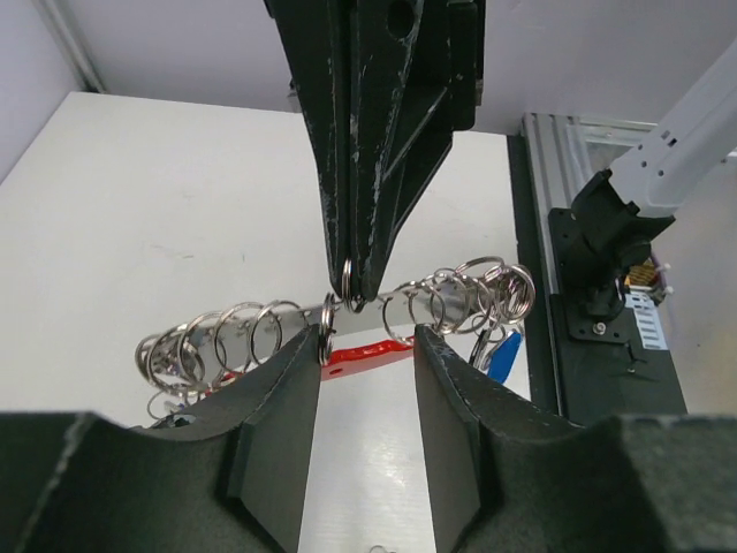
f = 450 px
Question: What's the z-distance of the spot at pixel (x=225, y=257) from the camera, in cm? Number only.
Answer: 56.0

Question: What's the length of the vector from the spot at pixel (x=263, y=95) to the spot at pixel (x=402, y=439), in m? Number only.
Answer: 0.594

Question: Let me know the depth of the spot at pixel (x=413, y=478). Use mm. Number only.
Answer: 435

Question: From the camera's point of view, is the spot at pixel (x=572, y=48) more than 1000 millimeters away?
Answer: No

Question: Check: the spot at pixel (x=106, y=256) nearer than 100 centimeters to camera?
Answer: Yes

